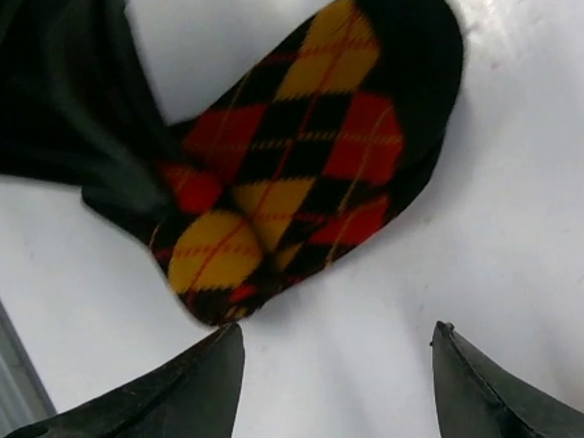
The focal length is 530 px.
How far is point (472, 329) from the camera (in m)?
0.232
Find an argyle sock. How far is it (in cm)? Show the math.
Location: (318, 148)
Endpoints: (163, 267), (460, 33)
Size in pixels = √((460 − 163)² + (267 − 33)²) = 378 px
Physical size ≈ 14.8 cm
Depth = focal length × physical size / size in pixels = 530 × 14.8 / 378 = 20.8 cm
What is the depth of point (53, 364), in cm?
29.2
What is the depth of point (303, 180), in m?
0.221
